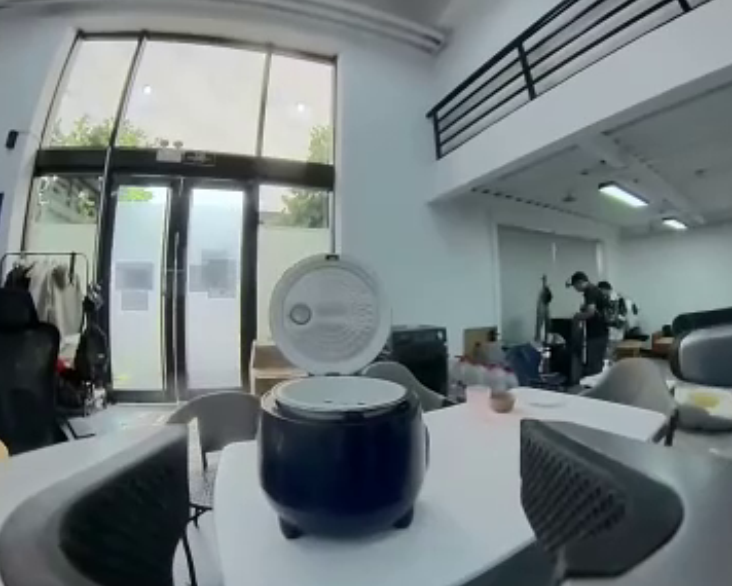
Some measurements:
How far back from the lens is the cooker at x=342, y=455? approximately 0.54 m
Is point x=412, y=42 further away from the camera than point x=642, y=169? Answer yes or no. yes
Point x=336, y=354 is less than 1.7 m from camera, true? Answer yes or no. yes
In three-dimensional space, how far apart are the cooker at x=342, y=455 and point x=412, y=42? approximately 7.08 m
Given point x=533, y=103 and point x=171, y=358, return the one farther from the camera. point x=171, y=358
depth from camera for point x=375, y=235 approximately 5.00 m
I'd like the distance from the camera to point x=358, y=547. approximately 0.55 m
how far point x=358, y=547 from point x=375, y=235 approximately 4.68 m
